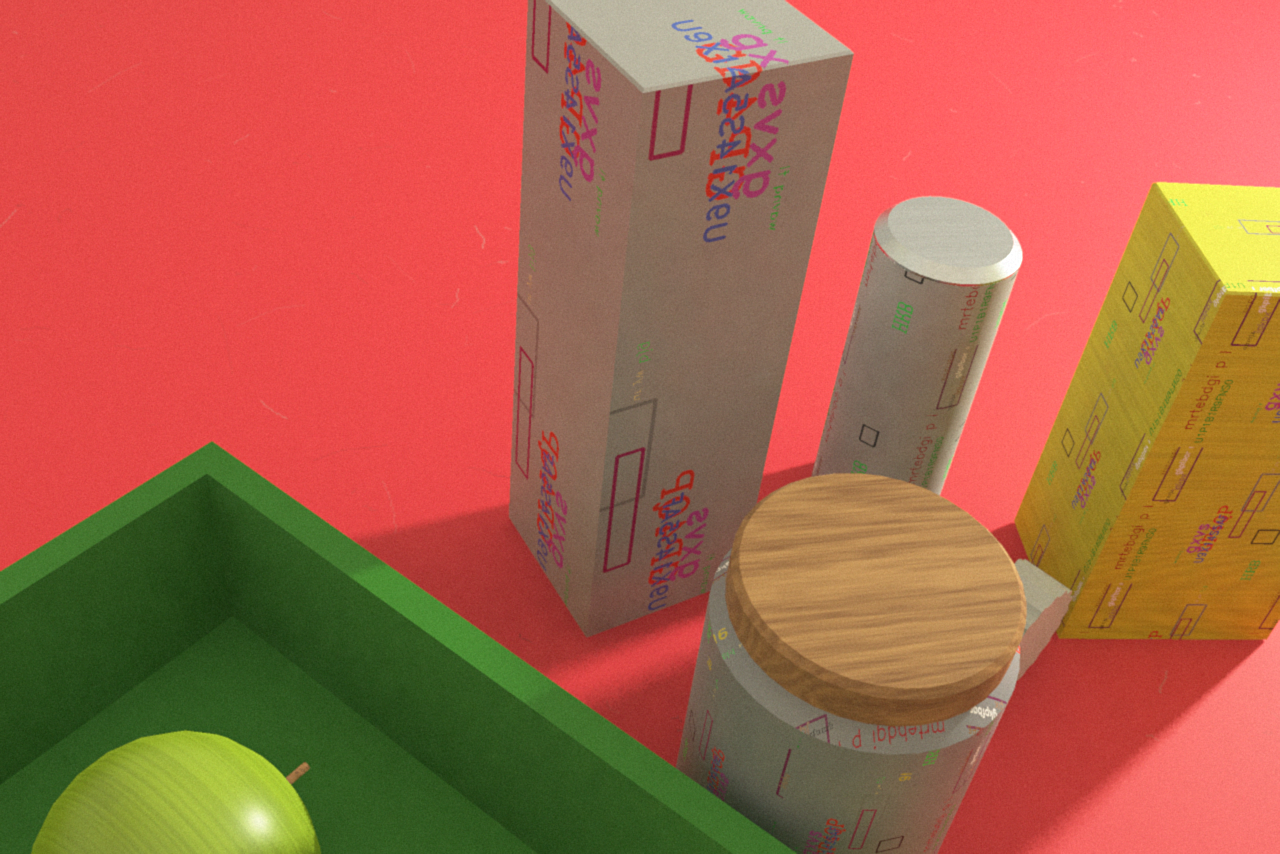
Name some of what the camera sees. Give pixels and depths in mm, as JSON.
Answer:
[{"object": "box", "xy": [1172, 432], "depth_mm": 433}]

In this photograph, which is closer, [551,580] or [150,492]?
[150,492]

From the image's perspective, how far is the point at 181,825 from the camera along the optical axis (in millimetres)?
330

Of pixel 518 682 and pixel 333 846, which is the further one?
pixel 333 846

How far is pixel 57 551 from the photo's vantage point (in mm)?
396

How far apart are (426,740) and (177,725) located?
86mm

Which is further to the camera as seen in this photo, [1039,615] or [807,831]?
[1039,615]

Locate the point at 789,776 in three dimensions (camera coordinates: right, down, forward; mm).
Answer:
(39, 92, 344)

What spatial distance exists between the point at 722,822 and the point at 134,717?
8.32 inches

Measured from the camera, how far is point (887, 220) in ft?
1.53

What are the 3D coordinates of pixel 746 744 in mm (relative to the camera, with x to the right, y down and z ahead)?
(28, 85, 349)

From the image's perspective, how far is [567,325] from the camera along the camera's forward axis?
0.42 meters

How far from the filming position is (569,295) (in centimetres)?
41.2

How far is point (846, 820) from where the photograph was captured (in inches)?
13.73

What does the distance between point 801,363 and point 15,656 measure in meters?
0.36

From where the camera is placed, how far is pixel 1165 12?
0.96 metres

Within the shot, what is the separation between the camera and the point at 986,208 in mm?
736

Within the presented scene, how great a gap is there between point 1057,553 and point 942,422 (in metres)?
0.07
